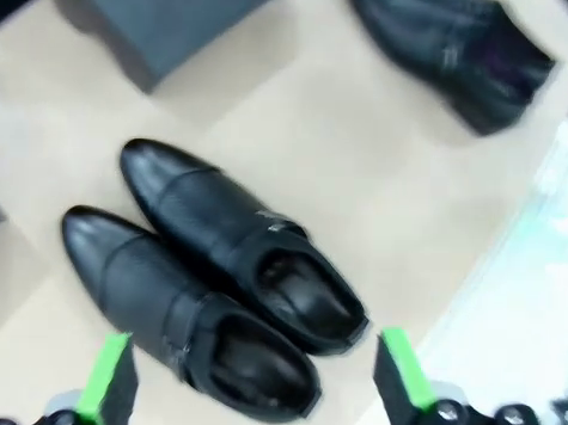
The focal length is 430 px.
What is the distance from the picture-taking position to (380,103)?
485 mm

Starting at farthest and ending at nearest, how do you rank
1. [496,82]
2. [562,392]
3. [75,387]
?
1. [562,392]
2. [496,82]
3. [75,387]

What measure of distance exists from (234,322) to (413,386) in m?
0.215

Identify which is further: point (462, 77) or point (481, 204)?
point (481, 204)

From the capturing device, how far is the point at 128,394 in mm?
128

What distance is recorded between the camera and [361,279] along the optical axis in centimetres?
43.7

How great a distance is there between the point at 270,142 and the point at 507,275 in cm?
46.7

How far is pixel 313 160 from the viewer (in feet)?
1.476

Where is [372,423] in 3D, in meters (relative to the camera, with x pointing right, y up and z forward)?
(0.127, -0.293, 0.548)

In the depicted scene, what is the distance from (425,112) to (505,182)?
5.53 inches

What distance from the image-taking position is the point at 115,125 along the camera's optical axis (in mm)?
407

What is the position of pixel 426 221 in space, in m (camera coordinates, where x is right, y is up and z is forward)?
(0.160, -0.010, 0.469)

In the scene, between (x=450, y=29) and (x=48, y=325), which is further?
(x=450, y=29)

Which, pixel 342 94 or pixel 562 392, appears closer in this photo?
pixel 342 94

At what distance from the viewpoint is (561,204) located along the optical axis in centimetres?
69.4

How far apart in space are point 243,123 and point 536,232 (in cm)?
55.6

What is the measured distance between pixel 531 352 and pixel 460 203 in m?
0.362

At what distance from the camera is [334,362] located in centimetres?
41.4

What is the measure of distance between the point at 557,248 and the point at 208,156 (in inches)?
25.37

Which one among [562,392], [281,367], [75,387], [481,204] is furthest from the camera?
[562,392]

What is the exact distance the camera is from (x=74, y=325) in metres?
0.360

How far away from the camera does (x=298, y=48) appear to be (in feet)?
1.552

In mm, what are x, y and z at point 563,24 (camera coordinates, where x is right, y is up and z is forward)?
(518, 345, 627)
